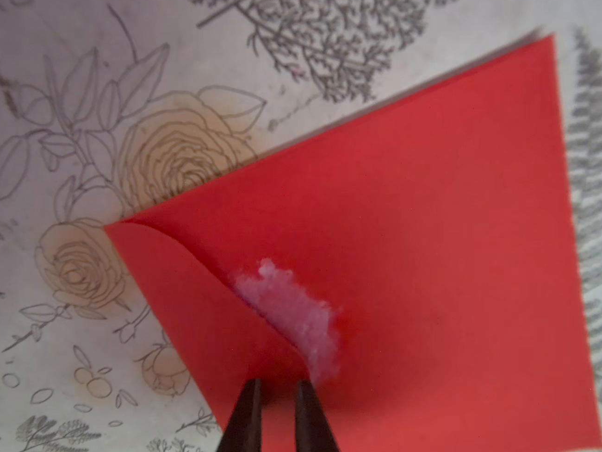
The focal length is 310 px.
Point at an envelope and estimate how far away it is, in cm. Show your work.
Pixel: (429, 240)
Edges: (206, 400), (575, 241)
Size in the image = √((575 − 206)² + (400 − 241)²) = 402 px
Real size ≈ 10.8 cm
Depth = focal length × real size ÷ size in the image = 310 × 10.8 ÷ 402 = 8.3 cm
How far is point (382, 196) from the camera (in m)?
0.07
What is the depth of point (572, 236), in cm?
7.3
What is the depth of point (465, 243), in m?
0.08
